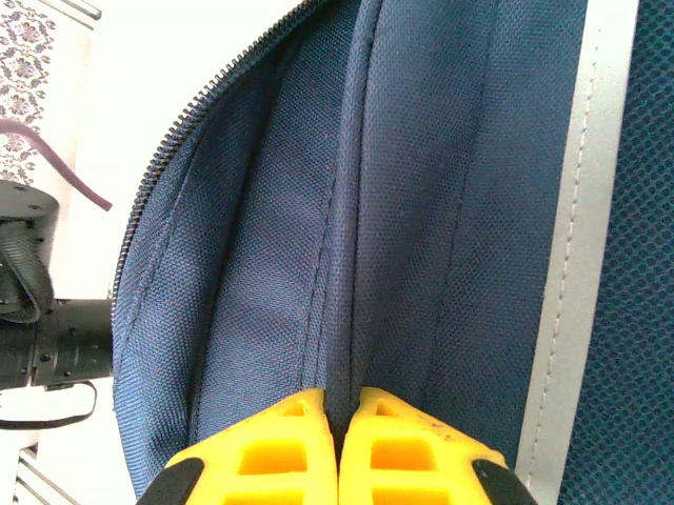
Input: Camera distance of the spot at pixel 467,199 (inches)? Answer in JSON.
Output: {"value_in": 4.2}
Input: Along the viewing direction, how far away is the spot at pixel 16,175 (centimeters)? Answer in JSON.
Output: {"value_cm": 63.9}
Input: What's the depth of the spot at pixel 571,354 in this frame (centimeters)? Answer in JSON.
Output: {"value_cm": 10.1}
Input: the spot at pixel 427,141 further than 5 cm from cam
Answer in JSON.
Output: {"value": true}
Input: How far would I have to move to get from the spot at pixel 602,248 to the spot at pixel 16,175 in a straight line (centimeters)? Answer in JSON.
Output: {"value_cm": 79.1}
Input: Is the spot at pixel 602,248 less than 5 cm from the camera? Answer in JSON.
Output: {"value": false}
